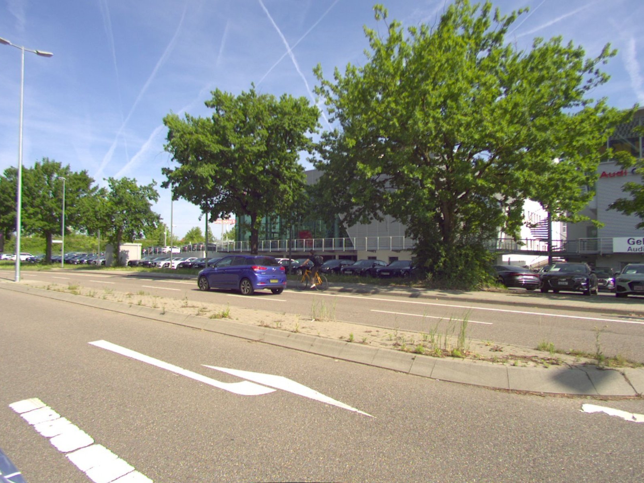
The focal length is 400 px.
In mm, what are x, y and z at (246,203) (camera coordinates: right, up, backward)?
(-5392, 2640, -28364)

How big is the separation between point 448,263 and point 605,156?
22.6 ft

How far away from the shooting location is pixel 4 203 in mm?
45158

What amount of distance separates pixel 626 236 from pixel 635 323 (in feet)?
79.9

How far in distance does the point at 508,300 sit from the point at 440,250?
505 centimetres

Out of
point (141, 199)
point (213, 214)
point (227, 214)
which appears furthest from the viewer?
point (141, 199)

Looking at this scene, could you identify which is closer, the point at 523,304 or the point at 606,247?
the point at 523,304

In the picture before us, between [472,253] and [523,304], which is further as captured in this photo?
[472,253]

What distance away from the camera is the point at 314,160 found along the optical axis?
61.9 ft

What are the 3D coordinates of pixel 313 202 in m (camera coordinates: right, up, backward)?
(-0.46, 2.01, -21.12)

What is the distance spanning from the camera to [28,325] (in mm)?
7737

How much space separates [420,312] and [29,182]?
53737mm

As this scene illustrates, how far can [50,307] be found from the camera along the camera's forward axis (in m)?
10.2

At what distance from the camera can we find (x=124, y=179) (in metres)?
39.7

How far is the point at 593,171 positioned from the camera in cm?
1654

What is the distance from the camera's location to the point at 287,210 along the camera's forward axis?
25.8 metres

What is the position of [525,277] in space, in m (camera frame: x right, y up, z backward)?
(10.76, -1.84, -22.04)

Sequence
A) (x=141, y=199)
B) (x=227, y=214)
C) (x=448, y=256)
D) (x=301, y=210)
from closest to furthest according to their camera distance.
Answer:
(x=448, y=256) < (x=301, y=210) < (x=227, y=214) < (x=141, y=199)

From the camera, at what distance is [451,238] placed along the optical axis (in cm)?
1893

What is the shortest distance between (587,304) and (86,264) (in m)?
53.6

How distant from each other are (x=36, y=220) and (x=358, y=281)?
4475 centimetres

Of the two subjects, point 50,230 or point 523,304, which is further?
point 50,230

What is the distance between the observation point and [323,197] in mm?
18552
